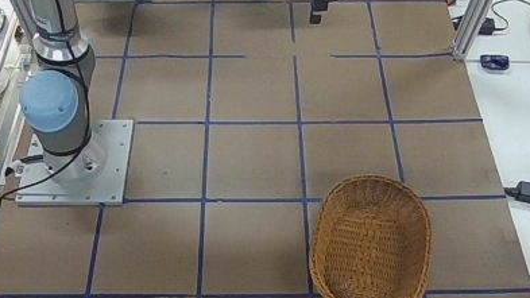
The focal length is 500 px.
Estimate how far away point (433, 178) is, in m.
1.210
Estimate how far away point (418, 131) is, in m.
1.280
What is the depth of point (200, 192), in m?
1.193
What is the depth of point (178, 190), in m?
1.193
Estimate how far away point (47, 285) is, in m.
1.080
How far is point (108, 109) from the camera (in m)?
1.324
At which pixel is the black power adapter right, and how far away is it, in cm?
(527, 192), 125.6 cm
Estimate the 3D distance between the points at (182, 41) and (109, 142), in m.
0.416
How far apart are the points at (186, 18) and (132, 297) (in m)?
0.899
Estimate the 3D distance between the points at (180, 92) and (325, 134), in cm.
41.3
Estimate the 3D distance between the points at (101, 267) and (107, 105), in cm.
48.0
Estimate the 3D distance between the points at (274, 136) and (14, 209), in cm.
65.4
